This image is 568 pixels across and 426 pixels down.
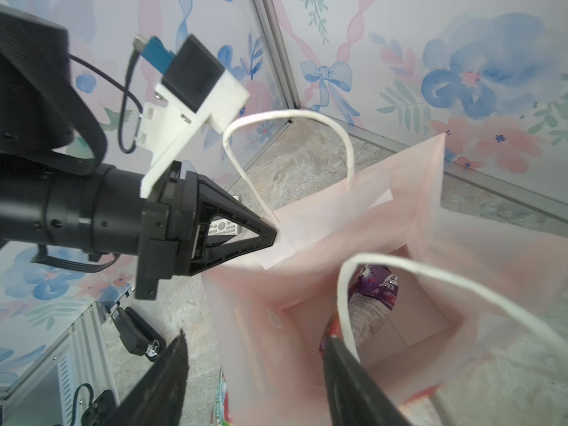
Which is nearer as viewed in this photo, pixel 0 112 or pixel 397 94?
pixel 0 112

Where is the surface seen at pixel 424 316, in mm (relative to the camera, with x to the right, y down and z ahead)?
(195, 138, 364)

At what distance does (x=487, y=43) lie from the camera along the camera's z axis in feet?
1.082

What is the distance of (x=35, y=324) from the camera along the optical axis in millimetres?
485

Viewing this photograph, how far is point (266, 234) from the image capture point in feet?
0.672

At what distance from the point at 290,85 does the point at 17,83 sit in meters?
0.610

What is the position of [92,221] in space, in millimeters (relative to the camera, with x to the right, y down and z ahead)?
(-123, 5, 139)

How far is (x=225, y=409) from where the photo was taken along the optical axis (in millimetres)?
340

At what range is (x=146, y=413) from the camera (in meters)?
0.056

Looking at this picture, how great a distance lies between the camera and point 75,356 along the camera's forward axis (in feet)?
1.636

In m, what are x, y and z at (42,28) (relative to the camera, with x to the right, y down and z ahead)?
(-0.119, -0.086, 0.105)

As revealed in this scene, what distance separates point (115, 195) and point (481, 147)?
0.519 m

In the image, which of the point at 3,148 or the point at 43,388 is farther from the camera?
the point at 43,388

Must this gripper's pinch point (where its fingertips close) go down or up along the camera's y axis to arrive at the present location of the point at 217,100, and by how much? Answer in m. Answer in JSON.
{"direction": "up", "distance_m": 0.115}

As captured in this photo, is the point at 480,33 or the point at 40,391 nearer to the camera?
the point at 480,33

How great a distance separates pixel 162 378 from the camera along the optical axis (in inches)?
2.56

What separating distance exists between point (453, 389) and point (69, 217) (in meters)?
0.438

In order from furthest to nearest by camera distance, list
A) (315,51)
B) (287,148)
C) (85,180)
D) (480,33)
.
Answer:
(287,148) > (315,51) > (480,33) > (85,180)

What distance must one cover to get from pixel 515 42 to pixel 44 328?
3.178 ft

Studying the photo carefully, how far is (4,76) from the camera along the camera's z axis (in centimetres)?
9.7

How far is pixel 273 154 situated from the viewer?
0.610 metres

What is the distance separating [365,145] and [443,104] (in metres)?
0.147

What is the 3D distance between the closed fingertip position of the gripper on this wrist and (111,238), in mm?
120

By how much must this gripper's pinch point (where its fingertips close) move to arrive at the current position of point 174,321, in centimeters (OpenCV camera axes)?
(-21.5, 16.0, 37.7)

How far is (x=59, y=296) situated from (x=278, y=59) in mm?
736

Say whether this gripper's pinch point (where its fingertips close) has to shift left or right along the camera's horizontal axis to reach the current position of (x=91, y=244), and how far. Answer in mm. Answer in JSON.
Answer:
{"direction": "left", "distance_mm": 116}

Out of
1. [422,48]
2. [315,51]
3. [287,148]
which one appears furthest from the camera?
[287,148]
